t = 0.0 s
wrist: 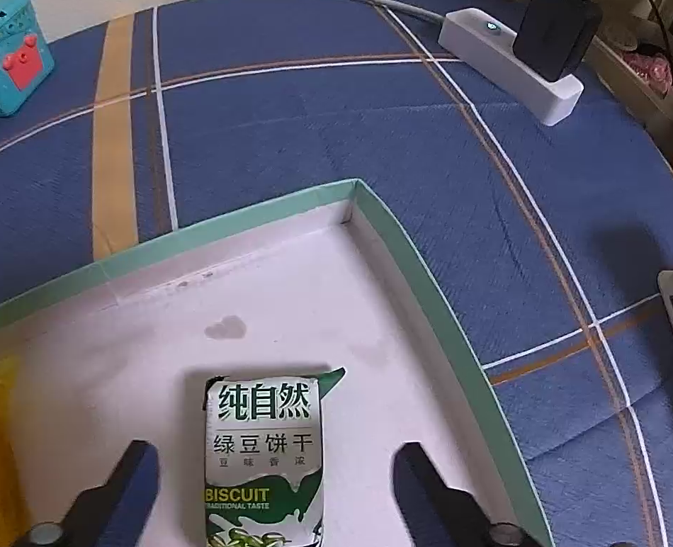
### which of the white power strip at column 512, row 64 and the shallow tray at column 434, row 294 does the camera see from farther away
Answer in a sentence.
Comparing the white power strip at column 512, row 64 with the shallow tray at column 434, row 294, the object at greater depth is the white power strip.

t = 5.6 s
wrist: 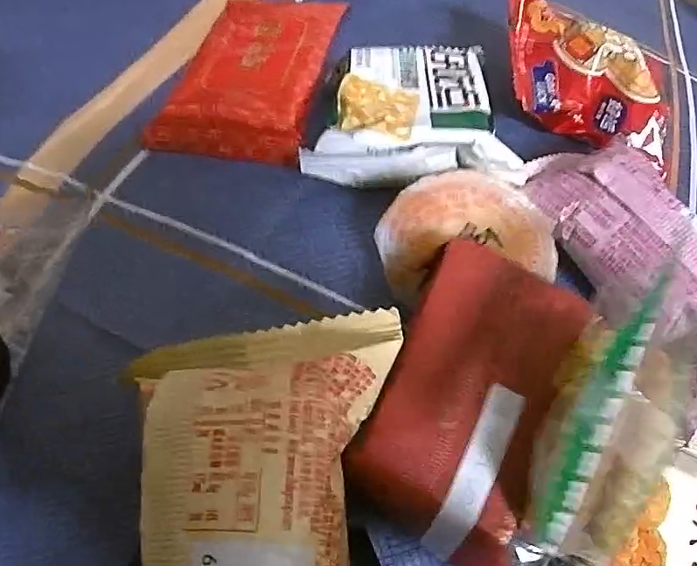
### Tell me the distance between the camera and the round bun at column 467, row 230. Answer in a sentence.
The camera sees the round bun at column 467, row 230 at a depth of 13.8 centimetres.

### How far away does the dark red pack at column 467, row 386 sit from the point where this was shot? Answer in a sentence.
The photo places the dark red pack at column 467, row 386 at a depth of 11.1 centimetres.

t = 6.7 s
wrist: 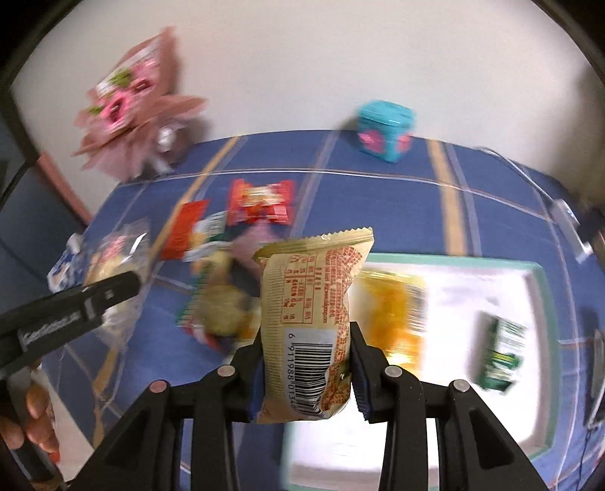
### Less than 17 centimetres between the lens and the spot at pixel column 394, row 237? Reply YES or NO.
NO.

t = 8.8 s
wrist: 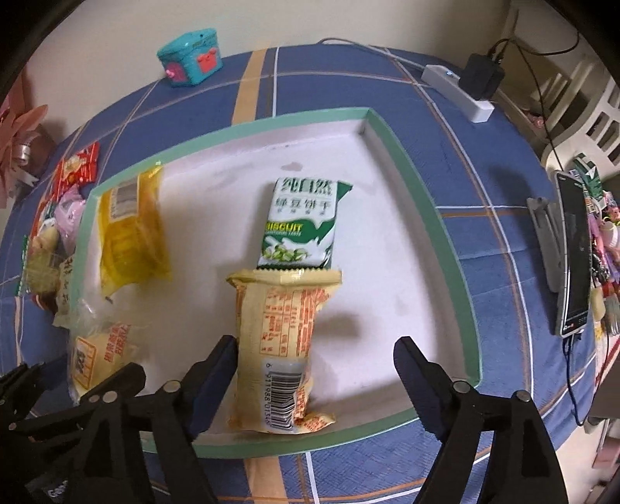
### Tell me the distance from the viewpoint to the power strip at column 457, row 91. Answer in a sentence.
The camera is separated from the power strip at column 457, row 91 by 20.9 centimetres.

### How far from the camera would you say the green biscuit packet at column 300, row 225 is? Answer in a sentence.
The camera is separated from the green biscuit packet at column 300, row 225 by 13.6 centimetres.

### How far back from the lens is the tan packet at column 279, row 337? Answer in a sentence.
The tan packet at column 279, row 337 appears at a camera distance of 10.4 centimetres.

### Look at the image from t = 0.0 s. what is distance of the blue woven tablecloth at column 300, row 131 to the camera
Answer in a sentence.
The distance between the lens and the blue woven tablecloth at column 300, row 131 is 24.6 centimetres.

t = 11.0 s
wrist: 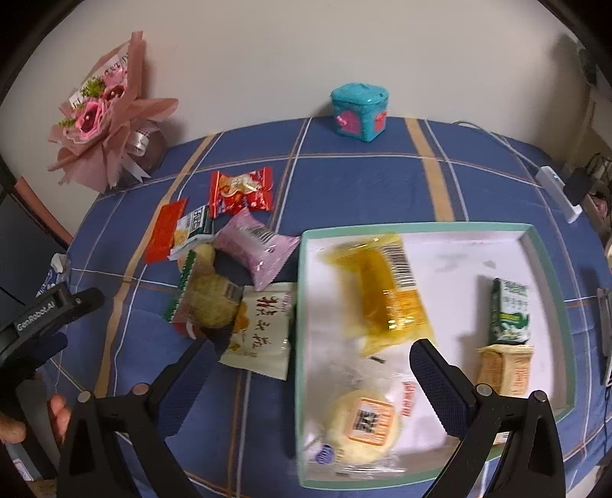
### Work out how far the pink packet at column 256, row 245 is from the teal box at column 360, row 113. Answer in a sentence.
In the real scene, the pink packet at column 256, row 245 and the teal box at column 360, row 113 are separated by 25.8 centimetres, point to point.

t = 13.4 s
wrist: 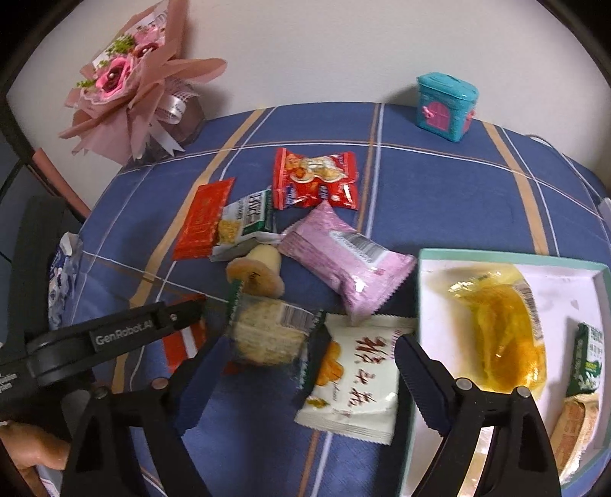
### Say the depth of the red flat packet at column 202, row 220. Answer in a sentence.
In this image, the depth of the red flat packet at column 202, row 220 is roughly 24.1 centimetres.

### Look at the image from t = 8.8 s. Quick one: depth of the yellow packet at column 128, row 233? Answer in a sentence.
The camera's distance to the yellow packet at column 128, row 233 comes out to 12.0 centimetres.

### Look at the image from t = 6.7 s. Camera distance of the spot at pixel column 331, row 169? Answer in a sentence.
The depth of the spot at pixel column 331, row 169 is 34.9 centimetres.

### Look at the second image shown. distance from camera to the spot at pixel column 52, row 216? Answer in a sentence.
The z-distance from the camera to the spot at pixel column 52, row 216 is 17.1 centimetres.

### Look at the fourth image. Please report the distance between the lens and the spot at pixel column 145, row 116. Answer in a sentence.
The photo places the spot at pixel column 145, row 116 at a depth of 22.4 centimetres.

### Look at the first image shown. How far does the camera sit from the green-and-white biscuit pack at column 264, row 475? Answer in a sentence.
The green-and-white biscuit pack at column 264, row 475 is at a depth of 13.2 centimetres.

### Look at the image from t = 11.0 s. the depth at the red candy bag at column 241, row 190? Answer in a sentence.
The z-distance from the camera to the red candy bag at column 241, row 190 is 27.3 centimetres.

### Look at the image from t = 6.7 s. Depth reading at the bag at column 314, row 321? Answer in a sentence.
Along the camera's viewing axis, the bag at column 314, row 321 is 8.7 centimetres out.

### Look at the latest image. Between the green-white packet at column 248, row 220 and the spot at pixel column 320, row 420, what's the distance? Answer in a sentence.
The straight-line distance between the green-white packet at column 248, row 220 and the spot at pixel column 320, row 420 is 17.3 centimetres.

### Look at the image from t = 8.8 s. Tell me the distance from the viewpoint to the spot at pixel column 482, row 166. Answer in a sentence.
As far as I can tell, the spot at pixel column 482, row 166 is 19.3 centimetres from the camera.

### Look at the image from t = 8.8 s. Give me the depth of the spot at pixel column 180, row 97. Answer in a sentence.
The spot at pixel column 180, row 97 lies at roughly 23.1 centimetres from the camera.

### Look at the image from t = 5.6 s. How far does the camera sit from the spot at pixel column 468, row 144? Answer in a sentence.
From where the picture was taken, the spot at pixel column 468, row 144 is about 15.7 centimetres away.

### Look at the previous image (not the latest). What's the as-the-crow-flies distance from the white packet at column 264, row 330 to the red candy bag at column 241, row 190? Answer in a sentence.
The 3D distance between the white packet at column 264, row 330 and the red candy bag at column 241, row 190 comes to 17.5 centimetres.

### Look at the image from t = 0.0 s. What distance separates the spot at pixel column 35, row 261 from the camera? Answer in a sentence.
Measured from the camera, the spot at pixel column 35, row 261 is 19.3 centimetres away.

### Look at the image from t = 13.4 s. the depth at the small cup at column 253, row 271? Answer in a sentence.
As far as I can tell, the small cup at column 253, row 271 is 17.4 centimetres from the camera.

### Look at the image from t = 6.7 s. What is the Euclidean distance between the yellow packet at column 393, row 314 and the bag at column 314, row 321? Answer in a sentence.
Measured point to point, the yellow packet at column 393, row 314 and the bag at column 314, row 321 are 11.3 centimetres apart.

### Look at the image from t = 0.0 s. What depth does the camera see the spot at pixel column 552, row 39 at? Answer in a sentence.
The depth of the spot at pixel column 552, row 39 is 24.1 centimetres.

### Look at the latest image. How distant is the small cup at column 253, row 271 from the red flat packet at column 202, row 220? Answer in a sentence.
The red flat packet at column 202, row 220 and the small cup at column 253, row 271 sit about 11.7 centimetres from each other.

